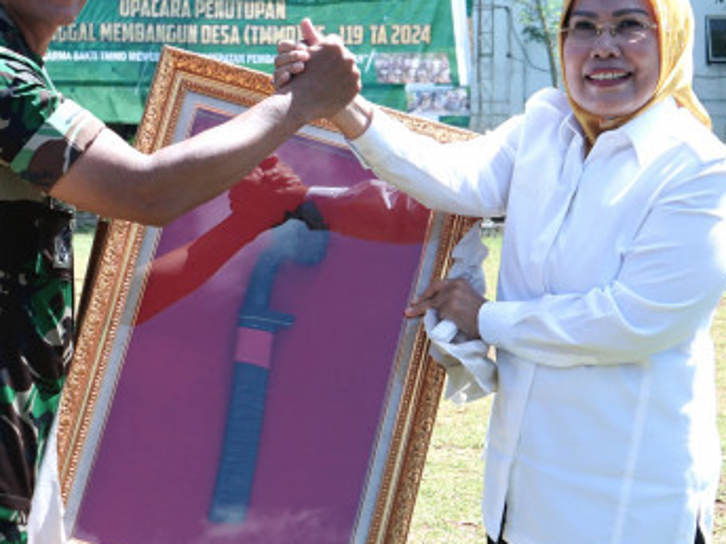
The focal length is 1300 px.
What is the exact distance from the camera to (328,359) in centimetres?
330

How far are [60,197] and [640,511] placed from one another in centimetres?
127

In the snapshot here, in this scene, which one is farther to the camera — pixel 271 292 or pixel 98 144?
pixel 271 292

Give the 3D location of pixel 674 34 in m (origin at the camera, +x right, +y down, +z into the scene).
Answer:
(0.63, -0.49, 2.66)

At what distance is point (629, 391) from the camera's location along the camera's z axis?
2.63 meters

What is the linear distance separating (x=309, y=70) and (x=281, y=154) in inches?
22.3

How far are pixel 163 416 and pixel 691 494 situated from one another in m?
1.32

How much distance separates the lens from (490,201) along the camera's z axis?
9.89 ft

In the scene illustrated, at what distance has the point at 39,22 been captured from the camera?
2.57 metres

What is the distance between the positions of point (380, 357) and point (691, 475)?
91 centimetres

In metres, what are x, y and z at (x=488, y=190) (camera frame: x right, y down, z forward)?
(0.29, -0.19, 3.02)

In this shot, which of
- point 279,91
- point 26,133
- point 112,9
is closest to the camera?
point 26,133

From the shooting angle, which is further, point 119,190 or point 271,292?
point 271,292

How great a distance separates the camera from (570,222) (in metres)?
2.72

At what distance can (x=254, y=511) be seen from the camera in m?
3.25

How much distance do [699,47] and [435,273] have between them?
109 ft

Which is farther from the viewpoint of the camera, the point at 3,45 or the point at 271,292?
the point at 271,292

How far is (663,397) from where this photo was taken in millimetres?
2634

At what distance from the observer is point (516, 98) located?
34.4 metres

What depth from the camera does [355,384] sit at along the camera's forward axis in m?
3.28

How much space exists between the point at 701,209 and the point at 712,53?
33.3 metres

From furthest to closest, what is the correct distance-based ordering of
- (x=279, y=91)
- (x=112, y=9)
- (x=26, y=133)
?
(x=112, y=9) → (x=279, y=91) → (x=26, y=133)

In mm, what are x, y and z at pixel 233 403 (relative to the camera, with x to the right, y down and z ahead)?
(-329, 332, 3300)
